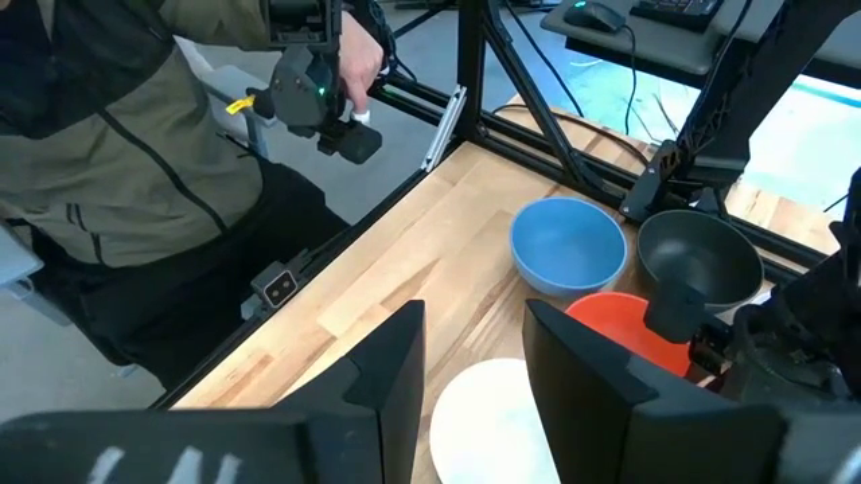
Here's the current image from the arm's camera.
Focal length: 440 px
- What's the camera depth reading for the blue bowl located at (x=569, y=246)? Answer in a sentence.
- The depth of the blue bowl located at (x=569, y=246) is 62.0 cm.
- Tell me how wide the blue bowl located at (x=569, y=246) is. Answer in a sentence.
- Width-wise, the blue bowl located at (x=569, y=246) comes in at 14.6 cm.
